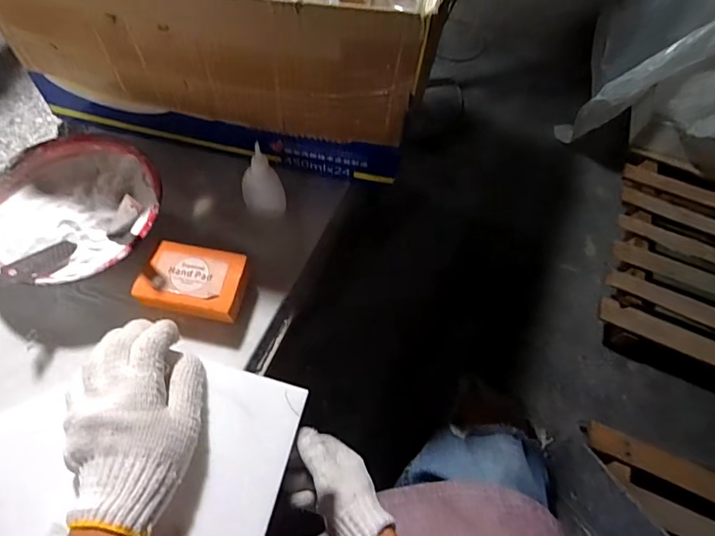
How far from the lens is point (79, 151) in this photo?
455mm

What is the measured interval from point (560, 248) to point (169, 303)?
1.42 meters

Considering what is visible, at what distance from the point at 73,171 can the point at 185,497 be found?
13.31 inches

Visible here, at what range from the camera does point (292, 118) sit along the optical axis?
43.0 cm

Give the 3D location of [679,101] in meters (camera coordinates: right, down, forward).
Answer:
(0.876, -0.457, 1.317)

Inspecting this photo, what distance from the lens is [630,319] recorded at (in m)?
1.21

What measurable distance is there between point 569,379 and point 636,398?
16.2 centimetres

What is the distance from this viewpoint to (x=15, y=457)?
34.9cm

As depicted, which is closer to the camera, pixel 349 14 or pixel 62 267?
pixel 349 14

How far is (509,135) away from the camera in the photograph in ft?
5.46

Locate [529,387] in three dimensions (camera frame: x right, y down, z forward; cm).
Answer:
(45.5, 32.1, 126.0)

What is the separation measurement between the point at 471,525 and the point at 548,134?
4.819 feet

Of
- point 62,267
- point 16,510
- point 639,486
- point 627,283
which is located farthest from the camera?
point 627,283

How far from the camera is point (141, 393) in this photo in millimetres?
321

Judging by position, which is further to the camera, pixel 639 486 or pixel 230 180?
pixel 639 486

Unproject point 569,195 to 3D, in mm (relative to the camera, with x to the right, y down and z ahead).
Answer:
(673, -234, 1519)

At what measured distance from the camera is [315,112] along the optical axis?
41.9cm

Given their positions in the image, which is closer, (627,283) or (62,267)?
(62,267)

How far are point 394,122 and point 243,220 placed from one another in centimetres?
18.4

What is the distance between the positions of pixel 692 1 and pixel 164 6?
1.57 m

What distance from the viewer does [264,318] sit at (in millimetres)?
433

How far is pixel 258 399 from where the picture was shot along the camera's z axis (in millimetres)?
381

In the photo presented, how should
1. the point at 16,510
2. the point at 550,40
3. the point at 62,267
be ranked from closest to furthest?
the point at 16,510
the point at 62,267
the point at 550,40
